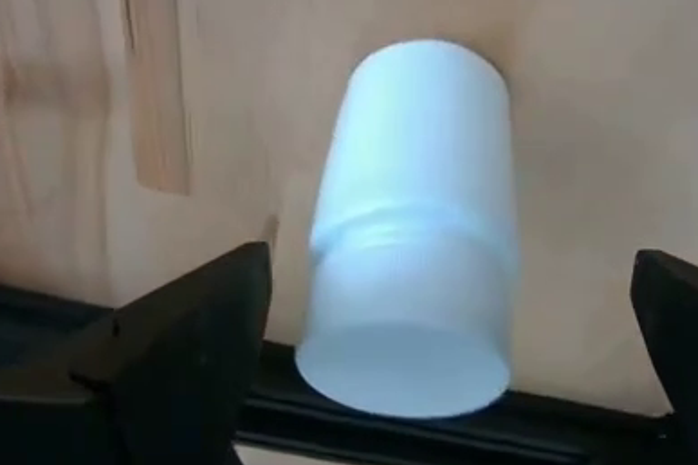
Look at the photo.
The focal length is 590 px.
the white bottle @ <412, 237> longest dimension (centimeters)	7.8
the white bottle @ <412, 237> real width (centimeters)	3.7
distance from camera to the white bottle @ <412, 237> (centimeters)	9.3
